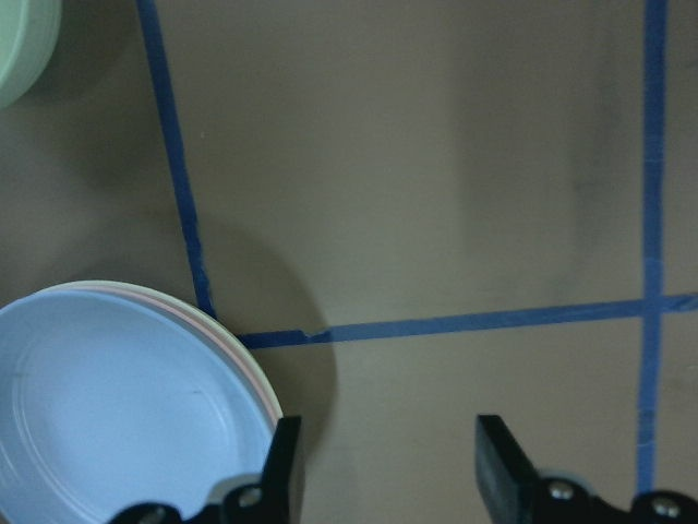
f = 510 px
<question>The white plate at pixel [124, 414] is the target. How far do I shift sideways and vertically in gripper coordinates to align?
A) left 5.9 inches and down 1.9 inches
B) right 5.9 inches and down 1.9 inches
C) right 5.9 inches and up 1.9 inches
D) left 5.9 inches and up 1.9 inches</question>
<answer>A) left 5.9 inches and down 1.9 inches</answer>
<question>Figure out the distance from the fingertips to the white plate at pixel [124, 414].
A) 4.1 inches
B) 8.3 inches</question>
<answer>B) 8.3 inches</answer>
